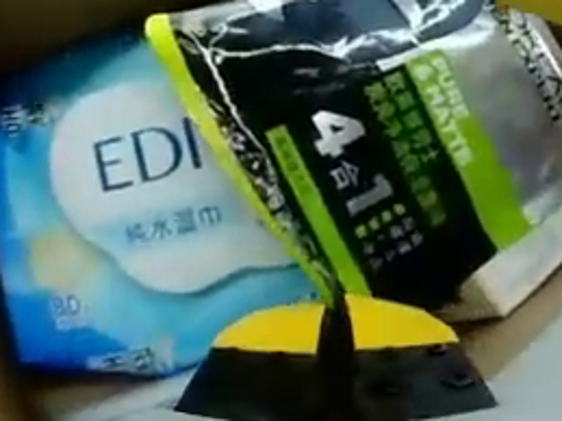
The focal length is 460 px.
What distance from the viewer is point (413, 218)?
13.8cm

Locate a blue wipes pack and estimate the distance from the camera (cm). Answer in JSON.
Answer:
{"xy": [113, 209], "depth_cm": 14.6}

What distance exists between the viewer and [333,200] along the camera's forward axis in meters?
0.133

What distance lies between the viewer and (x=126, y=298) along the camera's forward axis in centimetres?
14.6

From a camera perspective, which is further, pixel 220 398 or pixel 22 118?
pixel 22 118

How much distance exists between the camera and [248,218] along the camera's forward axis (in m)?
0.150

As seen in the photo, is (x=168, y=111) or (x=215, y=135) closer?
(x=215, y=135)

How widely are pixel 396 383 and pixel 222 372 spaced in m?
0.033

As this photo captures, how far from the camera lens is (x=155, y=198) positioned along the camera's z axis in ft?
0.482

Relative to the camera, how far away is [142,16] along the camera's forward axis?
0.482ft

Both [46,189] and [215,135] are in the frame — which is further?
[46,189]

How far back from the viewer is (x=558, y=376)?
0.210m

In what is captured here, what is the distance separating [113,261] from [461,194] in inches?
4.63

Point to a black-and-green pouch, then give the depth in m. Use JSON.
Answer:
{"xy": [376, 122], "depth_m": 0.138}

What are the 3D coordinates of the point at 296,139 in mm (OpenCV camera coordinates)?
(4, -21, 132)

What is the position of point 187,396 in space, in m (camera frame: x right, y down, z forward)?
(-0.018, 0.035, 0.079)

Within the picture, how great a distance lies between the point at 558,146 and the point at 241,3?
13.5 cm

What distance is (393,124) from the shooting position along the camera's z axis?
0.140 m

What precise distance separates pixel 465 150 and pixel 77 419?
0.161 metres
